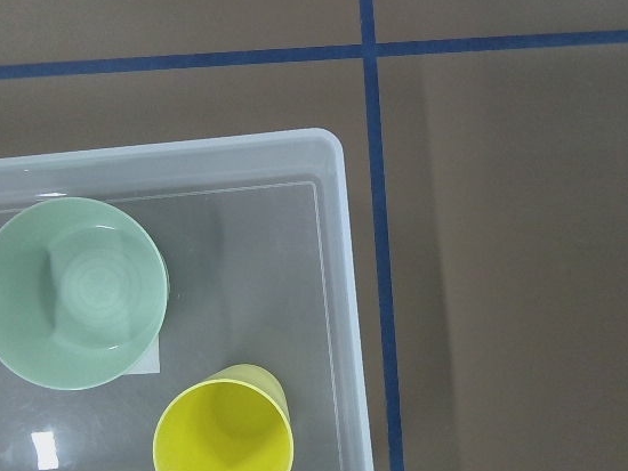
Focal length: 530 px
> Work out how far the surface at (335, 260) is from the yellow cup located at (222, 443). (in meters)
Roughly 0.145 m in a straight line.
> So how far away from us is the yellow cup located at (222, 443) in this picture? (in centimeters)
Somewhere near 35.9 cm.
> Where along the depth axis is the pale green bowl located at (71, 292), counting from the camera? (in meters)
Close to 0.379 m.
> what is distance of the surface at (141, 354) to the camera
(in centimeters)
Approximately 34.8 cm.
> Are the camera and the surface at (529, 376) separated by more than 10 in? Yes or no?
Yes.
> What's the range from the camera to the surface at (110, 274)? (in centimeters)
Maybe 37.8 cm.
